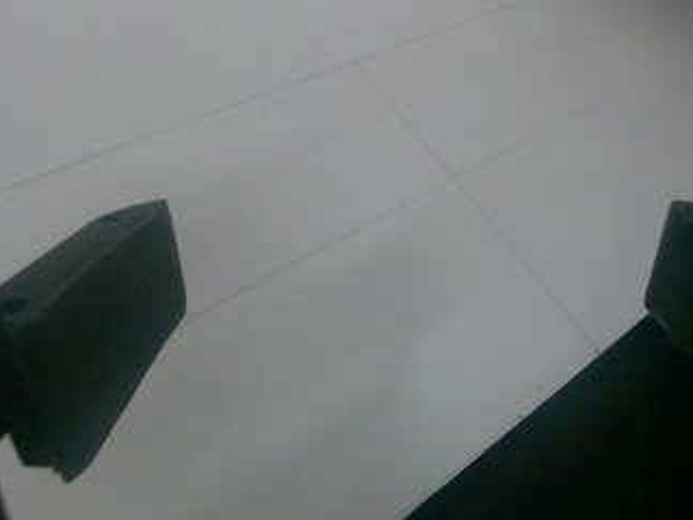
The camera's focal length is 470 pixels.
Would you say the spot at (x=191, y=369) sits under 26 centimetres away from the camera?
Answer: yes
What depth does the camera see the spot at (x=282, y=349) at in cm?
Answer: around 19.2 centimetres
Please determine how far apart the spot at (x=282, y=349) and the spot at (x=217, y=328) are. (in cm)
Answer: around 2.8 centimetres
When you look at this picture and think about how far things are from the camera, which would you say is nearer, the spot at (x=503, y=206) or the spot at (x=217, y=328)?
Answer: the spot at (x=217, y=328)
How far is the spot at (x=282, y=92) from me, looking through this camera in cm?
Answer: around 25.3 centimetres
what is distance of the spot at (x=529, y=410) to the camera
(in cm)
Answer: around 18.8 centimetres
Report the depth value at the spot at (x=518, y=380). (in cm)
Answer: around 19.3 centimetres
